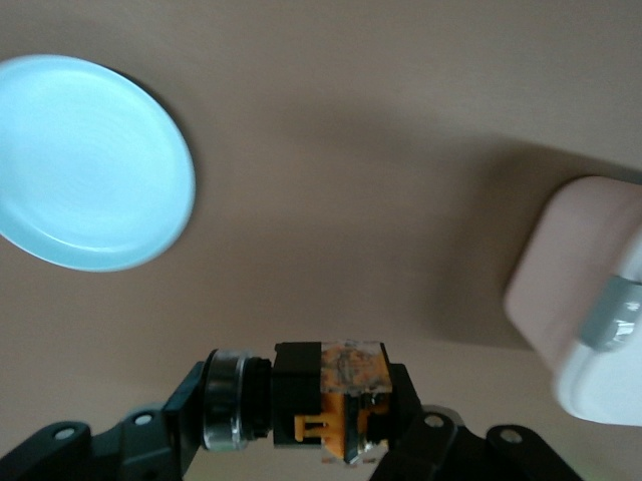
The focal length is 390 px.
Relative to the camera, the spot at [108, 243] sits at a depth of 37.3 cm.
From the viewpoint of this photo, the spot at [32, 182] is 34.1 cm away.
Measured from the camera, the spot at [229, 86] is 34.0 cm away.
